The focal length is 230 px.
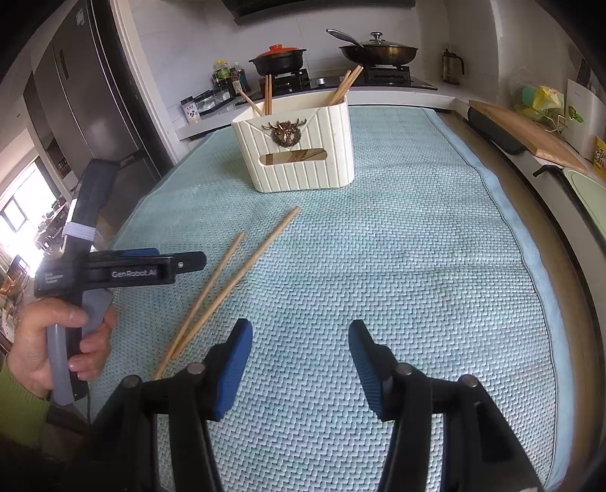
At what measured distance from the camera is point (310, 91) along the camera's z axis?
65.0 centimetres

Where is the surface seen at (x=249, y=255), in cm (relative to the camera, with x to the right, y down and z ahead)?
(-5.9, -0.8, 27.2)

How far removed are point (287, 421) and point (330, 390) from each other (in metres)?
0.043

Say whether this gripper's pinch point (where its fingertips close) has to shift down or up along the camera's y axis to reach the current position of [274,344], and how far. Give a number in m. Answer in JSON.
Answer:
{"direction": "down", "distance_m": 0.038}

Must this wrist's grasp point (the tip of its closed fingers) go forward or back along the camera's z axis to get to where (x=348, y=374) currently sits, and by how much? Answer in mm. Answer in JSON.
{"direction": "forward", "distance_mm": 41}

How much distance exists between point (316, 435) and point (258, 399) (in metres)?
0.057

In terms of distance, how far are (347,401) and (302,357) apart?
0.055 meters

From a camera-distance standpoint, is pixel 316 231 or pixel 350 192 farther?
pixel 350 192

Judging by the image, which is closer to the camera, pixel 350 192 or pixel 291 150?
pixel 291 150

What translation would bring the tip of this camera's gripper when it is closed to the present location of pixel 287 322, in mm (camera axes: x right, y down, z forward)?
(-13, 20, 82)

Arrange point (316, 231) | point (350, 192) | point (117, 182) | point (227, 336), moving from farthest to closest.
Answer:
1. point (117, 182)
2. point (350, 192)
3. point (316, 231)
4. point (227, 336)

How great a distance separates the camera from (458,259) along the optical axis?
0.212 metres

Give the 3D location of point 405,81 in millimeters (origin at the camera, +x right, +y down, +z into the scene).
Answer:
(407, -692, 624)

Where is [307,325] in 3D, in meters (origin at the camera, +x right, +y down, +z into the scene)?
(0.007, 0.058, 0.206)

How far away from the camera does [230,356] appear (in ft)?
0.288

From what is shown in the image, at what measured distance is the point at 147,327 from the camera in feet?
0.780

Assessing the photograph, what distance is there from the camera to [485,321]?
0.533 ft

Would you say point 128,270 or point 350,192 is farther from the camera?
point 350,192

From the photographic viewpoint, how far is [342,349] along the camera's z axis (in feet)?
0.606

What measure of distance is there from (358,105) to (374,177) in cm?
44.6

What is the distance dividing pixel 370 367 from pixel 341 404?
3.97 inches

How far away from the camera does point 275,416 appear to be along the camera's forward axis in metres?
0.157

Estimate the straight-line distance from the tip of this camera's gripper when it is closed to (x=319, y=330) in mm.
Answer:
77

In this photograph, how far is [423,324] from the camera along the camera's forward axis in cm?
18.0

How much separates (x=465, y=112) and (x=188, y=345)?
2.668 feet

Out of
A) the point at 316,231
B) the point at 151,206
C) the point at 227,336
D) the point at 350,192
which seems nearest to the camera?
the point at 227,336

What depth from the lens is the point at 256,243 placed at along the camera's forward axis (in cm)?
28.0
